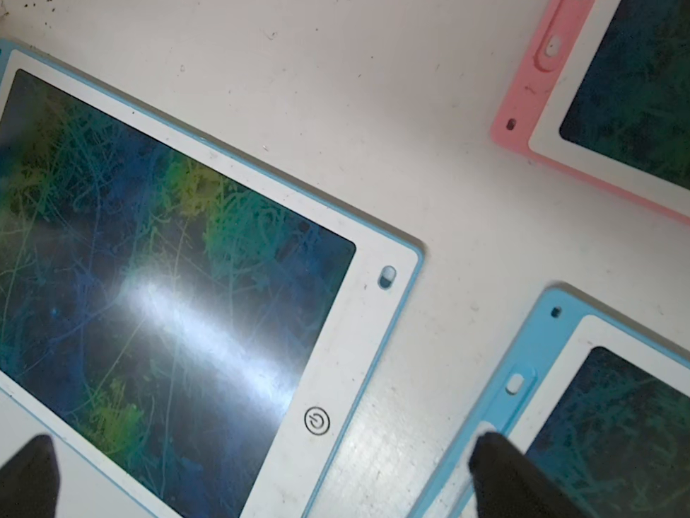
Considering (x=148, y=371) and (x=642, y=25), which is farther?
(x=148, y=371)

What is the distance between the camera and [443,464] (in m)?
0.241

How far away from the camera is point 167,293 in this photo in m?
0.253

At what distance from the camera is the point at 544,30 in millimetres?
216

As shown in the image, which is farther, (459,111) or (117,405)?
(117,405)

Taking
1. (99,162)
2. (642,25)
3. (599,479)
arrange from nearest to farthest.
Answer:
1. (642,25)
2. (599,479)
3. (99,162)

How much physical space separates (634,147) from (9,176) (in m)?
0.329

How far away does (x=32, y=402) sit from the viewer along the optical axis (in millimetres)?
276

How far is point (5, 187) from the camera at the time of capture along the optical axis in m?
0.264

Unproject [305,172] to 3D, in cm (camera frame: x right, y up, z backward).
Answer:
(-2.1, 4.1, -23.7)

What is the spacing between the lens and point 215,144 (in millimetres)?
245

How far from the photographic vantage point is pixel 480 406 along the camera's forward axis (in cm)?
23.5

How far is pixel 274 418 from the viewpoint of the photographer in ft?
0.825

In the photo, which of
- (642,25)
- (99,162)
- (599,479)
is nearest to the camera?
(642,25)

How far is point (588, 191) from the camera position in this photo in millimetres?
223

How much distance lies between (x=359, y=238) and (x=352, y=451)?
3.78 inches

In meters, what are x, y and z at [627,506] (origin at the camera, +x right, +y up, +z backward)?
(0.110, -0.091, -0.231)

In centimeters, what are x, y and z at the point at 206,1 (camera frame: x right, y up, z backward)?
(-7.4, 12.9, -23.4)

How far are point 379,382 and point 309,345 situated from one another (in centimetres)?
3.6

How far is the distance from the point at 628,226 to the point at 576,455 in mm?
91

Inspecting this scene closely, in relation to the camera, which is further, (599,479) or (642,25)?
(599,479)

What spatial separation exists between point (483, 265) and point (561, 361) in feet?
0.153

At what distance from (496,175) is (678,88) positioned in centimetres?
7.2
